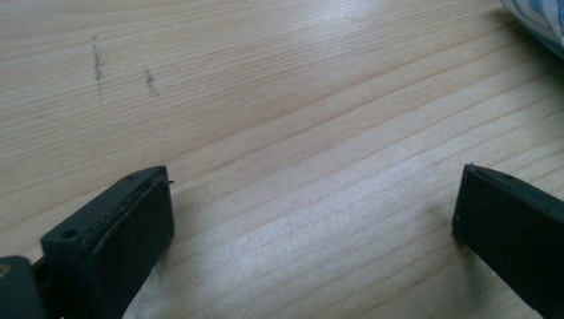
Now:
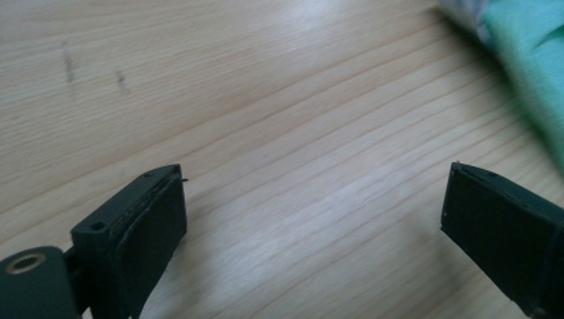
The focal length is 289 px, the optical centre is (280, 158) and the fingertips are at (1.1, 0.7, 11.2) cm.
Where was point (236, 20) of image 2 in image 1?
[274, 18]
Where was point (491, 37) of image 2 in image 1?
out of view
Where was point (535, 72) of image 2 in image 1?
out of view
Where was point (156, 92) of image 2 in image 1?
[186, 95]
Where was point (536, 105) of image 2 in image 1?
out of view
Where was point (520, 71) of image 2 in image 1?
out of view
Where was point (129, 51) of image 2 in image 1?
[160, 48]
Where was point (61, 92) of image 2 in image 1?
[89, 91]
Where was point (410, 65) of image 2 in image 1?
[468, 76]
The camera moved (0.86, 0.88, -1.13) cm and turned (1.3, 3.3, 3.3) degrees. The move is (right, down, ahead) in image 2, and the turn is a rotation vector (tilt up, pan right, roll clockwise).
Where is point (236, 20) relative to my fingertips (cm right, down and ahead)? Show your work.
Match in image 1: (274, 18)
Lens distortion: small
Corrected for the turn = (274, 18) rotated by (-1.3, -3.3, -3.3) degrees = (250, 27)
Disparity in x = 250 − 236 = 14 px
Pixels from centre = 250 − 280 = -30 px
Depth = (focal length × move right − pixels from centre × move ahead) / disparity = (289 × 0.86 − (-30) × (-1.13)) / 14 = (248.54 − 33.9) / 14 = 214.64 / 14 = 15.3 cm
Right of the camera = (x − centre x) × depth / focal length = (236 − 280) × 15.3 / 289 = -2.3 cm
Down from the camera = (y − centre y) × depth / focal length = (20 − 158) × 15.3 / 289 = -7.3 cm
From the fingertips = (right, down, depth) − fingertips = (-2.3, -7.3, 15.3) − (1.1, 0.7, 11.2) = (-3.4, -8.0, 4.1) cm
Would the fingertips close on that exact spot? no
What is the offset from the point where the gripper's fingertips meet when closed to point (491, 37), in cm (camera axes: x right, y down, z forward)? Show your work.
Match in image 1: out of view, so can't triangulate
Depth ≈ 13.1 cm
Right of the camera ≈ 9.7 cm
Down from the camera ≈ -5.6 cm
From the fingertips = (right, down, depth) − fingertips = (9.7, -5.6, 13.1) − (1.1, 0.7, 11.2) = (8.6, -6.3, 1.9) cm
Would the fingertips close on that exact spot? no
